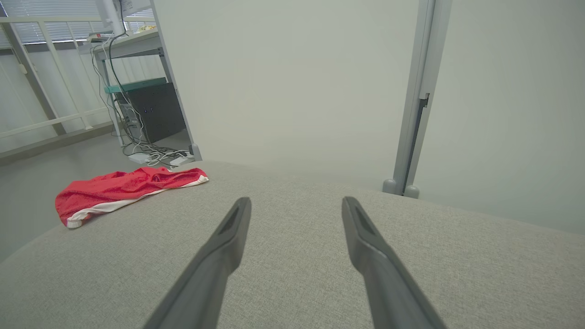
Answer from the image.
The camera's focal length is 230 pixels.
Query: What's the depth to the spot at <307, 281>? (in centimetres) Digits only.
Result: 25.9
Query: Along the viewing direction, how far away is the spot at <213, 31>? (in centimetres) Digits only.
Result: 80.4
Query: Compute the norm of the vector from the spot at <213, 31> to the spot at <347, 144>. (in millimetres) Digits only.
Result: 631
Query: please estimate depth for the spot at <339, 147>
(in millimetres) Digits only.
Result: 762
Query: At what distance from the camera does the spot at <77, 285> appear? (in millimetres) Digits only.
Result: 293
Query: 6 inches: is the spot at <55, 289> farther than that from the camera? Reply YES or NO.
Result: YES.
